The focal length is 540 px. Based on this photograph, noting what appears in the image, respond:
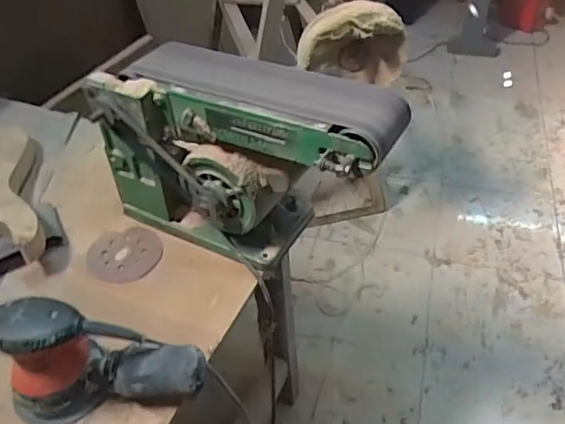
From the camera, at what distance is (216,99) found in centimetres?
67.9

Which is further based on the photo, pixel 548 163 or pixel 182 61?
pixel 548 163

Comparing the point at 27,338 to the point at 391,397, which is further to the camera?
the point at 391,397

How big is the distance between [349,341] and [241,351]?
0.985 ft

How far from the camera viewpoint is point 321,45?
1174 mm

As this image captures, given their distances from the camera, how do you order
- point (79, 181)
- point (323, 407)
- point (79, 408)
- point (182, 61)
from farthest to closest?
point (323, 407)
point (79, 181)
point (182, 61)
point (79, 408)

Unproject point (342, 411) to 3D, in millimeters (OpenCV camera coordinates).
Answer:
(152, 504, 1353)

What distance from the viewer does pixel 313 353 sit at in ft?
4.78

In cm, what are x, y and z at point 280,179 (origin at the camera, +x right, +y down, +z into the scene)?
(-0.3, -4.4, 74.1)

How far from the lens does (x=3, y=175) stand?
2.912 feet

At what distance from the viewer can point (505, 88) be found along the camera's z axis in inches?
98.01

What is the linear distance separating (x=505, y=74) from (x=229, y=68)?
2.19 m

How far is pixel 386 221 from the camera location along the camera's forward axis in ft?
5.96

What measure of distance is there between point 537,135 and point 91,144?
6.065ft

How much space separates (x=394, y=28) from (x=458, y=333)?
86.3 cm

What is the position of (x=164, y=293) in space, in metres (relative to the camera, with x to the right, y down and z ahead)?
(-0.172, 0.118, 0.783)

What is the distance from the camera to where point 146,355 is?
2.097 feet

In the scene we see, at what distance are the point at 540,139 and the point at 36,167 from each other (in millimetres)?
1937

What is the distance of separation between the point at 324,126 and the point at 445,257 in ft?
4.07

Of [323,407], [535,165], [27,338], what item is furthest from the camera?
[535,165]

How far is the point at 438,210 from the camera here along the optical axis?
6.128 feet

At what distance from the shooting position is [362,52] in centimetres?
120.0

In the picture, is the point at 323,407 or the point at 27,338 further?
the point at 323,407
